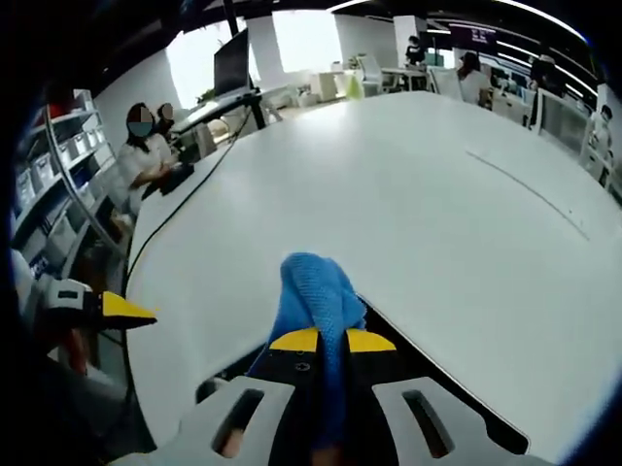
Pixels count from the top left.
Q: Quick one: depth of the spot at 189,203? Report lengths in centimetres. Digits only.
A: 30
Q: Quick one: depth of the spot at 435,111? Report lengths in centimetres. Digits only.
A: 46
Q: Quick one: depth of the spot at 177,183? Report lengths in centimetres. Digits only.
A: 36
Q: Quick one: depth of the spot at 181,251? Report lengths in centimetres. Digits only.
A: 22
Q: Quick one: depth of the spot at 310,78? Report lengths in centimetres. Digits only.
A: 350
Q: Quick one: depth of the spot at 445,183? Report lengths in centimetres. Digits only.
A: 23
